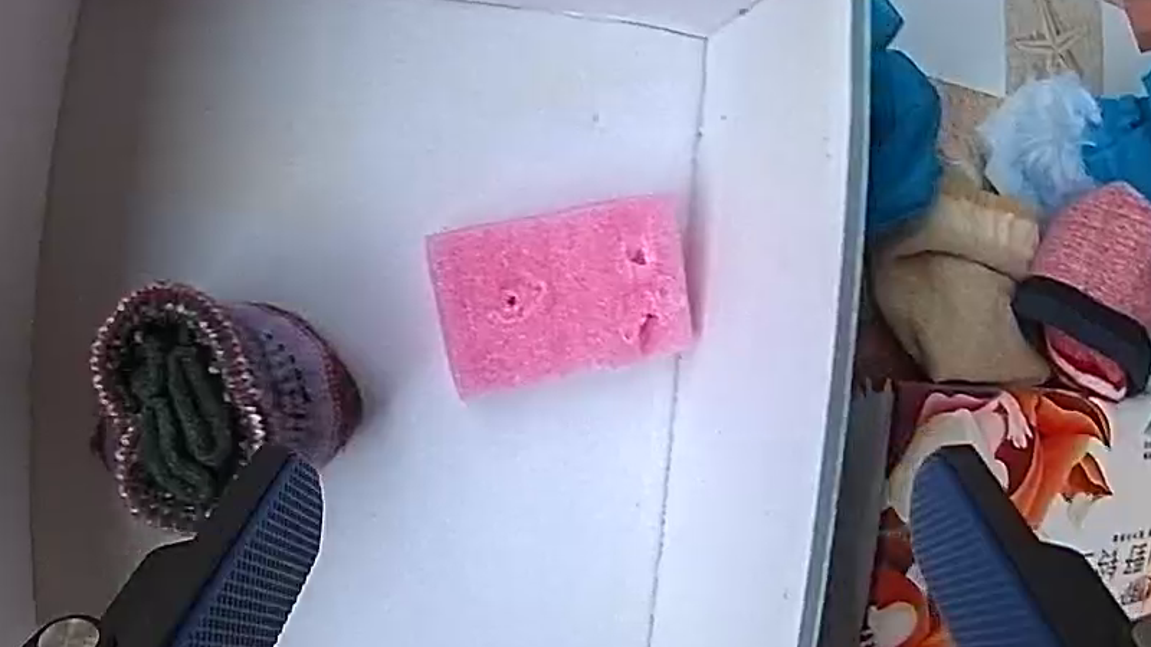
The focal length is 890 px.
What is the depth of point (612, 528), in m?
0.266
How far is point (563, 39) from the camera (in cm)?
27.1
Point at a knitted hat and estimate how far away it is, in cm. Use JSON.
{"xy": [1095, 298], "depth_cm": 25.5}
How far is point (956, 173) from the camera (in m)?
0.296
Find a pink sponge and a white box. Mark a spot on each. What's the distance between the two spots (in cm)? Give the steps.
Pink sponge: pixel (567, 291), depth ≈ 24.7 cm
White box: pixel (232, 51), depth ≈ 24.0 cm
Difference across the image ≈ 12.2 cm
Depth difference = 24.7 - 24.0 = 0.7 cm
Straight-line distance = √(difference across the image² + depth difference²) = √(12.2² + 0.7²) = 12.2 cm
